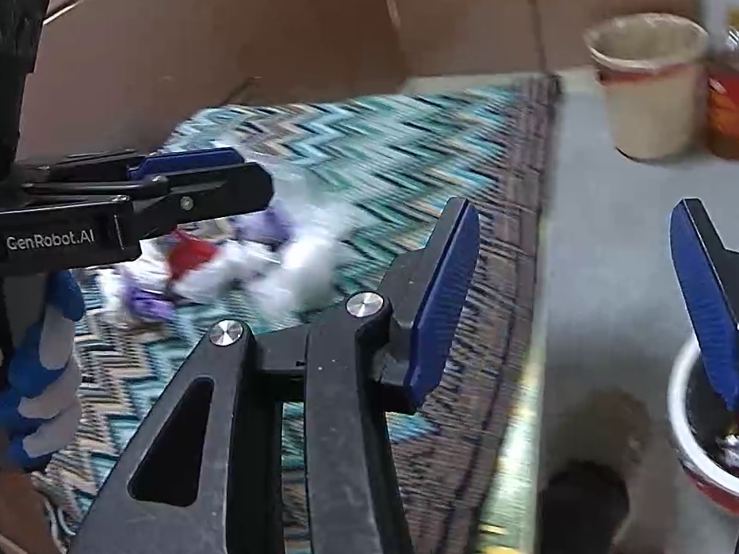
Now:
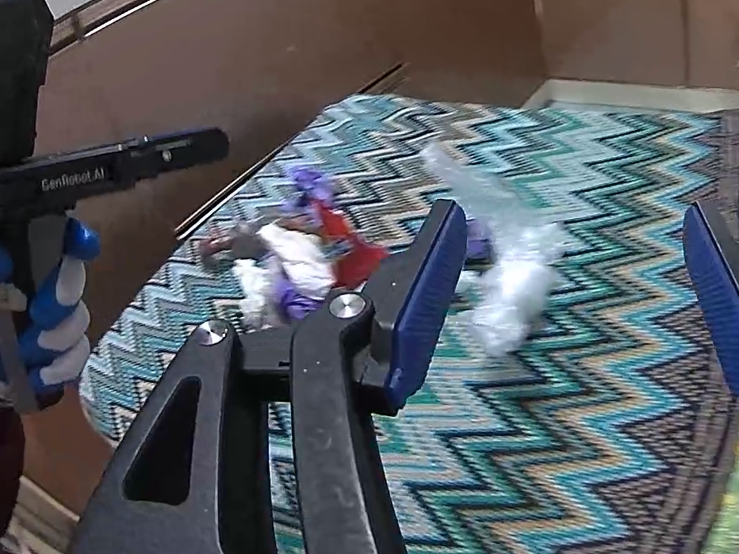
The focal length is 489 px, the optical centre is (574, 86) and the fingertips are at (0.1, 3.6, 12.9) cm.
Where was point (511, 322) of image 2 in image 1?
[284, 290]
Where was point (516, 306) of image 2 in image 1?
[294, 277]
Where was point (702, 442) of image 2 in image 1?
[468, 404]
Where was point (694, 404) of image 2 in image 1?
[461, 366]
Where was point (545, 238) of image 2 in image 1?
[336, 217]
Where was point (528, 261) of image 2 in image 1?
[316, 237]
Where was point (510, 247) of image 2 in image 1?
[303, 227]
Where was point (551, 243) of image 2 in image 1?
[342, 220]
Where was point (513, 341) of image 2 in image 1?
[284, 306]
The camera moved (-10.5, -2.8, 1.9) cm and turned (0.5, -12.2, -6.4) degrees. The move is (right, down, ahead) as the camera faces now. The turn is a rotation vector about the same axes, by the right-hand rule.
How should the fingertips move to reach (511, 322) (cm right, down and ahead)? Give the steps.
In image 1: (284, 290)
Lens distortion: too large to triangulate
Depth by eye ≈ 27.5 cm
Right of the camera ≈ -3.9 cm
Down from the camera ≈ 14.5 cm
Offset = (right, down, depth) - fingertips = (-3.9, 14.5, 27.5) - (0.1, 3.6, 12.9) = (-4.0, 10.9, 14.6) cm
Between the fingers? no
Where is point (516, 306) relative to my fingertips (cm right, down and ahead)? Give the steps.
In image 1: (294, 277)
Lens distortion: too large to triangulate
Depth by eye ≈ 29.9 cm
Right of the camera ≈ -3.9 cm
Down from the camera ≈ 14.5 cm
Offset = (right, down, depth) - fingertips = (-3.9, 14.5, 29.9) - (0.1, 3.6, 12.9) = (-4.0, 10.9, 17.0) cm
Between the fingers? no
